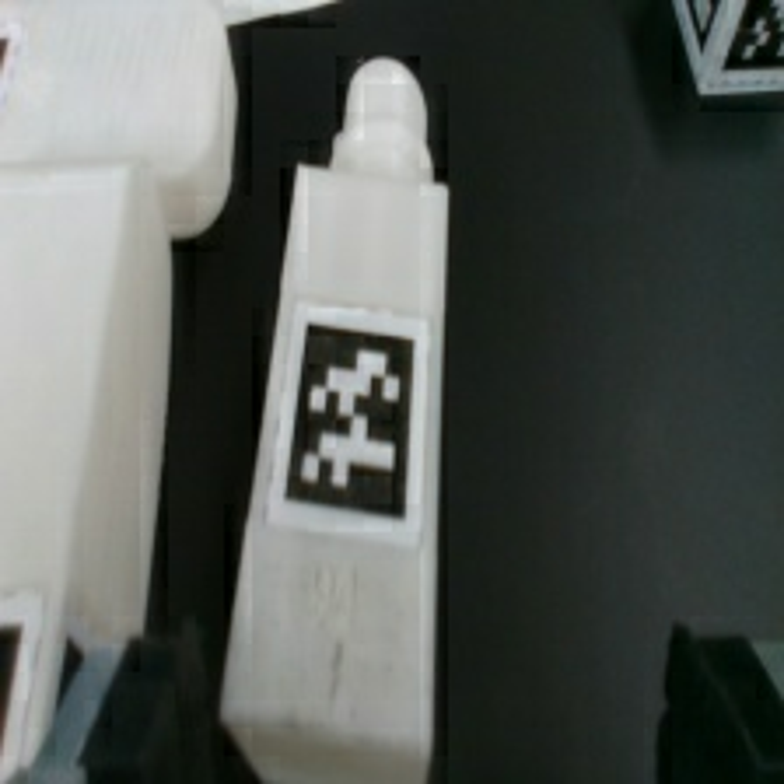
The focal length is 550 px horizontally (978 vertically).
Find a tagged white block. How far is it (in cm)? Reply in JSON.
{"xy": [330, 666], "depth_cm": 8.0}
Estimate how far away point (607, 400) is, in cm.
12.9
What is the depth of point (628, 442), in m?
0.126
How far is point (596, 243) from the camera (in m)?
0.143
